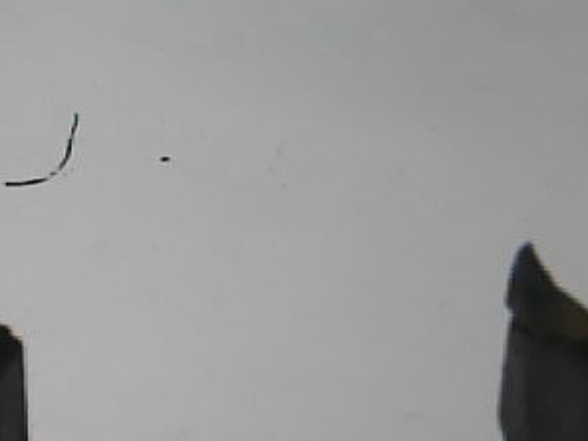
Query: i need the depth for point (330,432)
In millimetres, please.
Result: 321 millimetres
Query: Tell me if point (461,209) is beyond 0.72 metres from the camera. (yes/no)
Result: no
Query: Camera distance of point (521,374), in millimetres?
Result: 112 millimetres
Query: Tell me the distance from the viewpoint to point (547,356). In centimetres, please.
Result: 10.3 centimetres
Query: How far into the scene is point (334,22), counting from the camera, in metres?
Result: 0.378 metres
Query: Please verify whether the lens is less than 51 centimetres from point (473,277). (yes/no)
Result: yes
